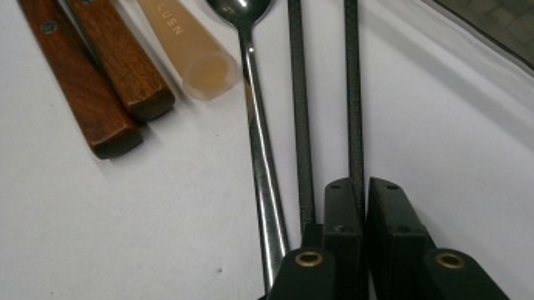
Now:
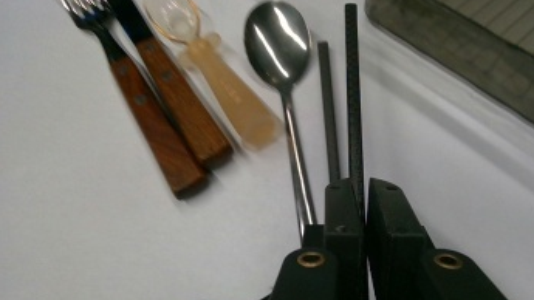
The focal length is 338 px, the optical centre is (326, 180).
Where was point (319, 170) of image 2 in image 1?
[282, 125]
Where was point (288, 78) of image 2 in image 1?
[247, 8]
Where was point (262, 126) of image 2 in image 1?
[210, 65]
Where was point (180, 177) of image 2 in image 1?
[100, 128]
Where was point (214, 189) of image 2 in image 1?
[148, 146]
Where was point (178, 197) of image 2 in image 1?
[99, 154]
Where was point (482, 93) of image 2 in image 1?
[482, 39]
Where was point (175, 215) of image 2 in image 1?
[96, 178]
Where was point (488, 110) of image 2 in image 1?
[489, 59]
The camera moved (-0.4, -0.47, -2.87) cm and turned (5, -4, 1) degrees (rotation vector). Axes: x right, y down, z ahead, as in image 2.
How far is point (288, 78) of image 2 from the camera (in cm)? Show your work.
Same point in image 1: (247, 8)
Lens distortion: small
Corrected for the turn = (247, 8) rotated by (-5, 4, -1) degrees = (272, 47)
Parallax in y = 47 - 78 = -31 px
Pixels from centre = 47 - 180 = -133 px
Depth = (focal length × move down - pixels from centre × move ahead) / parallax = (338 × (-0.47) - (-133) × (-2.87)) / (-31) = (-158.86 - 381.71) / (-31) = -540.57 / (-31) = 17.4 cm
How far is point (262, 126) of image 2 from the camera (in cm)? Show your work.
Same point in image 1: (210, 65)
Lens distortion: small
Corrected for the turn = (210, 65) rotated by (-5, 4, -1) degrees = (237, 101)
Parallax in x = 237 - 262 = -25 px
Pixels from centre = 237 - 326 = -89 px
Depth = (focal length × move right - pixels from centre × move ahead) / parallax = (338 × (-0.4) - (-89) × (-2.87)) / (-25) = (-135.2 - 255.43) / (-25) = -390.63 / (-25) = 15.6 cm
